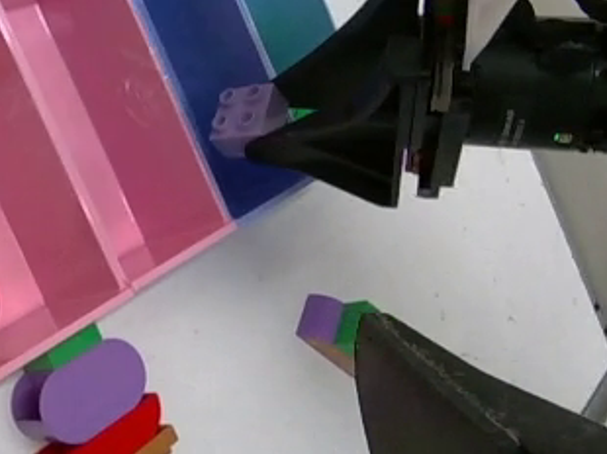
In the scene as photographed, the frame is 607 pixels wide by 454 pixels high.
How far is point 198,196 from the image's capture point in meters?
0.395

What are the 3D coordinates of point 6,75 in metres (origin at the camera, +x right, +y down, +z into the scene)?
(-0.131, -0.068, 0.326)

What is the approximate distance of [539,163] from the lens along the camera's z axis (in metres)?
0.832

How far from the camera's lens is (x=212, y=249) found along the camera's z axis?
477 millimetres

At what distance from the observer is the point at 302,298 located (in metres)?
0.528

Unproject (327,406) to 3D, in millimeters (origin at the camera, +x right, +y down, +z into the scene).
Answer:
(15, 121, 527)

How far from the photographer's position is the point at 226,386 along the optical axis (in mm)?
465

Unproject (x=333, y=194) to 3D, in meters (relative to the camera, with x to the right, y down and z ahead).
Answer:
(0.020, -0.023, 0.572)

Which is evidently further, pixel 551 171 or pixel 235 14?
pixel 551 171

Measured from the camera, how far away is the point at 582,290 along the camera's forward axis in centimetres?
83.0

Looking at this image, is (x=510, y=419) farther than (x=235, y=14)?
No

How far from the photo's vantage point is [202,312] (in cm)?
46.1

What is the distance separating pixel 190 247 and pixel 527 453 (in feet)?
0.960

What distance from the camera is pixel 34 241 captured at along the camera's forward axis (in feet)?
1.199

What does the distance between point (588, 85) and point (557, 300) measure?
491 mm

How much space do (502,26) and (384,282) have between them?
28.9 centimetres

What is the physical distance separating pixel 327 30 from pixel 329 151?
14.7 cm

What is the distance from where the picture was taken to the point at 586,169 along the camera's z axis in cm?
88.5

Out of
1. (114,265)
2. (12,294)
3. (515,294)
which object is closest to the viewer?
(114,265)

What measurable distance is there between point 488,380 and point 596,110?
0.251m

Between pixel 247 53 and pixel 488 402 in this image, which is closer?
pixel 488 402

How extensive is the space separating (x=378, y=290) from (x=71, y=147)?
27.1 cm

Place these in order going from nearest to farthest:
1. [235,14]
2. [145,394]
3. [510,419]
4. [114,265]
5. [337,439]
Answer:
[510,419] < [114,265] < [145,394] < [235,14] < [337,439]
